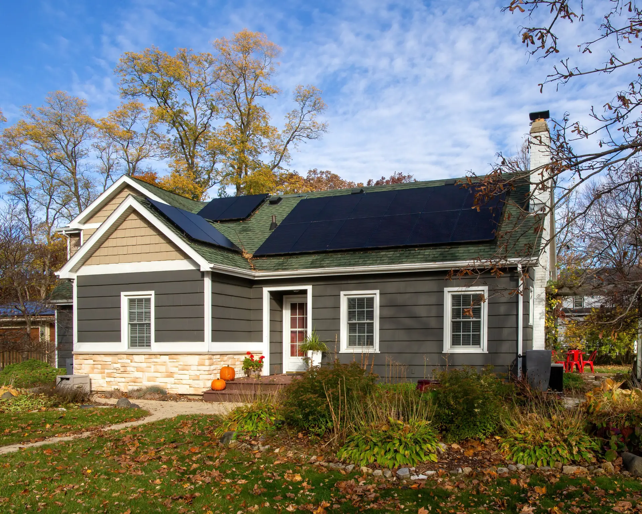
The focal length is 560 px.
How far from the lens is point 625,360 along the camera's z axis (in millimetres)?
22125

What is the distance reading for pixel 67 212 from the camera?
31734 mm

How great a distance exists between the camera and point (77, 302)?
48.0 feet

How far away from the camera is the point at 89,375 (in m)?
14.2

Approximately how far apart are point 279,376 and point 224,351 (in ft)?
5.04

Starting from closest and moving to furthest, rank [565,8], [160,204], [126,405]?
[565,8], [126,405], [160,204]

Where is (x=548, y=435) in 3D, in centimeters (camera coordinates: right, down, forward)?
(283, 222, 700)

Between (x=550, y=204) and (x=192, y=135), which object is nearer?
(x=550, y=204)

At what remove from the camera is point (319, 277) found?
13.9 meters

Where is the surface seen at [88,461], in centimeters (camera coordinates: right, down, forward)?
(-307, 270, 742)

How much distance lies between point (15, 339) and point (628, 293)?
19.0 m

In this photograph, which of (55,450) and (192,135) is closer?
(55,450)

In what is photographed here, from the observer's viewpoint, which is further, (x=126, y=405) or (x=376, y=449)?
(x=126, y=405)

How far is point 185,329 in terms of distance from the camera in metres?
13.2

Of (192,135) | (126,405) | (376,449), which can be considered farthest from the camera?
(192,135)

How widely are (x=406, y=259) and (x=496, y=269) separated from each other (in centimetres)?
727

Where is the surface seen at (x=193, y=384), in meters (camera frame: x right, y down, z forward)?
(-2.97, 2.96, 13.09)

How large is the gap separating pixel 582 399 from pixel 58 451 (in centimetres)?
844

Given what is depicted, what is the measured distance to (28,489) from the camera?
6344 millimetres

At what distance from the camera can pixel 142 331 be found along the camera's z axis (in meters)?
13.9

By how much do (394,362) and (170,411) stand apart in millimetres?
5045

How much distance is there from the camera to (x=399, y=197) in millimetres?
15961

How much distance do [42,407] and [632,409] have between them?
1091cm
